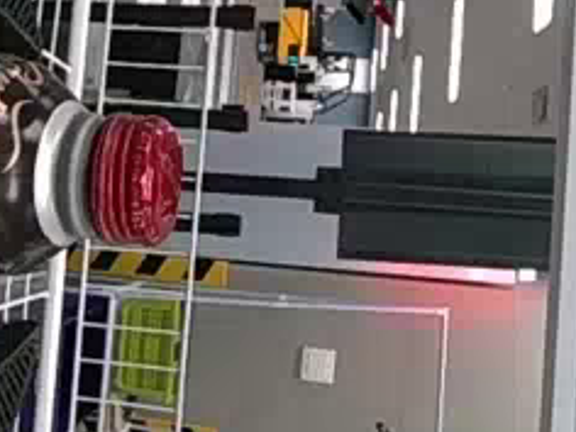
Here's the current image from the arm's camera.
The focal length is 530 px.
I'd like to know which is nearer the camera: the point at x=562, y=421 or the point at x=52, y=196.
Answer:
point at x=52, y=196
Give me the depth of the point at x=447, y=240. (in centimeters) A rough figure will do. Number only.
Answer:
134
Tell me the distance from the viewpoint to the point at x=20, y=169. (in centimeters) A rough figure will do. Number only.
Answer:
12
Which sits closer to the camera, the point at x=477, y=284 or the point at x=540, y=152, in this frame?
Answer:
point at x=540, y=152
